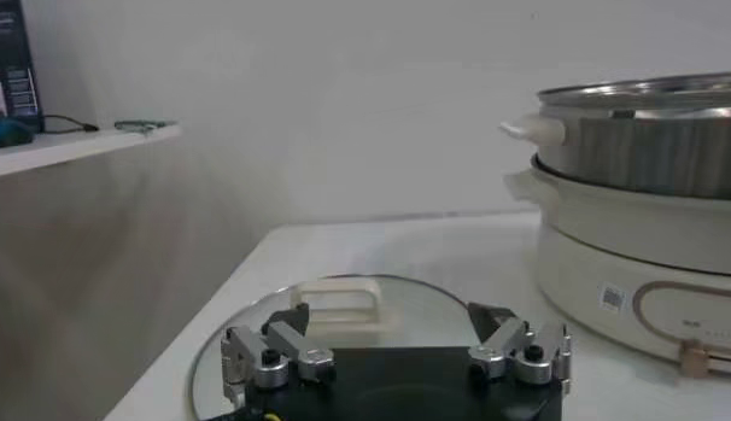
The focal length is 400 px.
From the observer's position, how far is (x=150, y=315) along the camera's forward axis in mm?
881

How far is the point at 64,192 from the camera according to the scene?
31.99 inches

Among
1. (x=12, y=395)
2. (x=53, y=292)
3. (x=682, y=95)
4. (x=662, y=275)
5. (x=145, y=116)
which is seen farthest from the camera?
(x=12, y=395)

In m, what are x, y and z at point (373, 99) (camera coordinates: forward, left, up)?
(0.693, -0.014, 0.193)

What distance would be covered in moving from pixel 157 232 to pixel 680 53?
0.99 m

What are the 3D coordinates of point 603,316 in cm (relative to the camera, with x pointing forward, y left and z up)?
(34.3, -21.0, -9.3)

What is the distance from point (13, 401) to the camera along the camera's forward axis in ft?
3.29

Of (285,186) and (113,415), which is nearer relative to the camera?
(113,415)

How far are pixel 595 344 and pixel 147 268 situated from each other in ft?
2.74

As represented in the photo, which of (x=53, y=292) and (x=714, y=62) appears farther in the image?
(x=53, y=292)

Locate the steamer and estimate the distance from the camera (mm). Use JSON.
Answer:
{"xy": [655, 142], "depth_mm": 280}

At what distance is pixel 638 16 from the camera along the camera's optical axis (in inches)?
23.96

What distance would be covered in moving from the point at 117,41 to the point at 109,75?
6.3cm

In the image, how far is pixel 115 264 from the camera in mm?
852

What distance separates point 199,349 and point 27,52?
0.61m

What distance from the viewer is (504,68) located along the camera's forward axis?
0.65 m

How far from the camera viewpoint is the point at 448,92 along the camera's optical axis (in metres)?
0.68

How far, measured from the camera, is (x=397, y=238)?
0.66 meters
